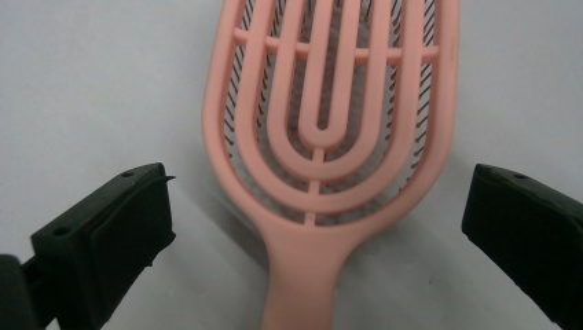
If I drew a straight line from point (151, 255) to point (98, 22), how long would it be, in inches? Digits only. 4.5
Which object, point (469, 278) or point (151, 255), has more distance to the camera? point (469, 278)
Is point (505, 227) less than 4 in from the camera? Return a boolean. true
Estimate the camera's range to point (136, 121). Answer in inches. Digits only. 4.9
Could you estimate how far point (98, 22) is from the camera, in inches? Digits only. 5.2
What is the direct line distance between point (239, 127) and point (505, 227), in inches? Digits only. 3.0
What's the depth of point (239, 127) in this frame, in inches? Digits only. 3.5
